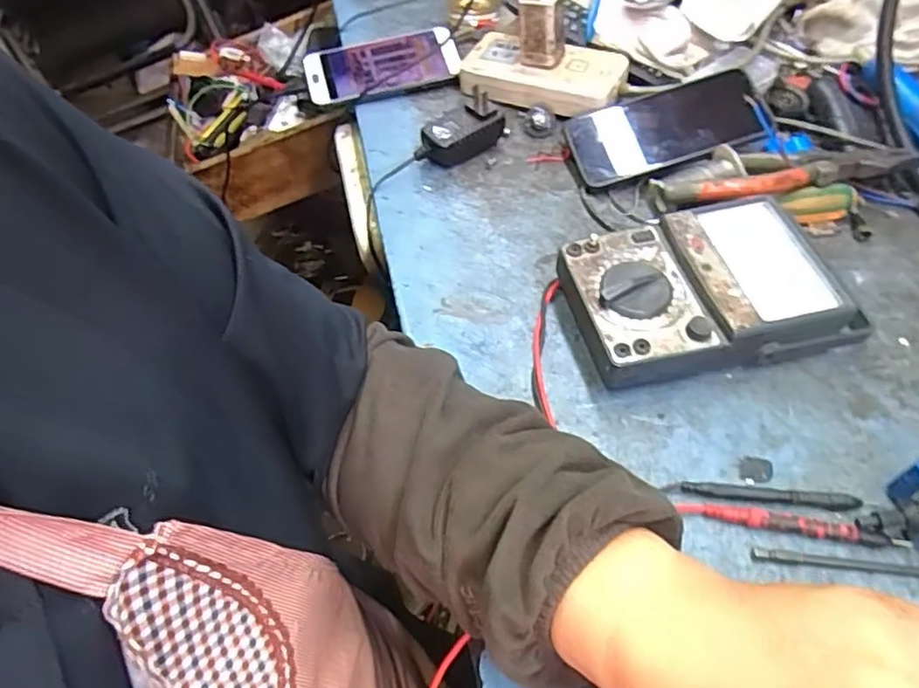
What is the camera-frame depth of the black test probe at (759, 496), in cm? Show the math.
Opposite edges: (678, 489), (863, 504)
True size parallel to the image plane ≈ 10.9 cm
Size in the image = √((863 - 678)² + (504 - 489)²) = 186 px
Focal length ≈ 650 px
Distance from the camera = focal length × true size / size in the image = 650 × 10.9 / 186 = 38.1 cm
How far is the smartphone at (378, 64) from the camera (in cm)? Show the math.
Opposite edges: (306, 84), (459, 52)
True size parallel to the image plane ≈ 15.6 cm
Size in the image = √((459 - 306)² + (84 - 52)²) = 156 px
Distance from the camera = focal length × true size / size in the image = 650 × 15.6 / 156 = 65.0 cm
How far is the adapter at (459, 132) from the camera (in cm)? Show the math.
Opposite edges: (415, 159), (492, 104)
True size parallel to the image plane ≈ 8.3 cm
Size in the image = √((492 - 415)² + (159 - 104)²) = 95 px
Distance from the camera = focal length × true size / size in the image = 650 × 8.3 / 95 = 56.8 cm
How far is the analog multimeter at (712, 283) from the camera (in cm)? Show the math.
Opposite edges: (571, 314), (828, 267)
True size parallel to the image plane ≈ 18.0 cm
Size in the image = √((828 - 571)² + (314 - 267)²) = 261 px
Distance from the camera = focal length × true size / size in the image = 650 × 18.0 / 261 = 44.8 cm
